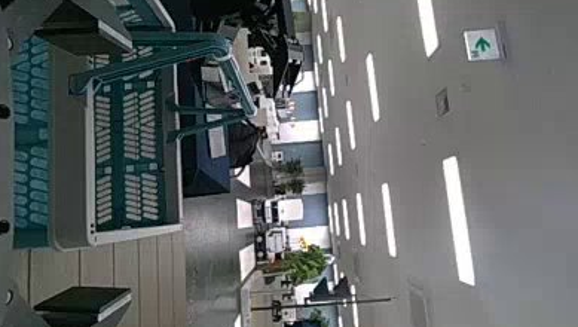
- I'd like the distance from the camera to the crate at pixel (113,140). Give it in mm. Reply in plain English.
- Measured from the camera, the crate at pixel (113,140) is 423 mm away.
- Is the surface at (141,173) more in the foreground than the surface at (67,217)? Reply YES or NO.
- NO
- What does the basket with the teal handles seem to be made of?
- Plastic
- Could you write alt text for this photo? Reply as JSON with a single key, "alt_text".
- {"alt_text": "A sideways view of a large office-like room with rows of ceiling lights, a grey and teal basket in the foreground, and plants and equipment in the background."}
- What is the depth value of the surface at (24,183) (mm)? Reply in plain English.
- The surface at (24,183) sits 263 mm from the camera.
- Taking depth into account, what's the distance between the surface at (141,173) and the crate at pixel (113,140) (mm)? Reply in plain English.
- The estimated distance from the crate at pixel (113,140) to the surface at (141,173) is 57 mm.
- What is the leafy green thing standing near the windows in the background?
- A potted plant
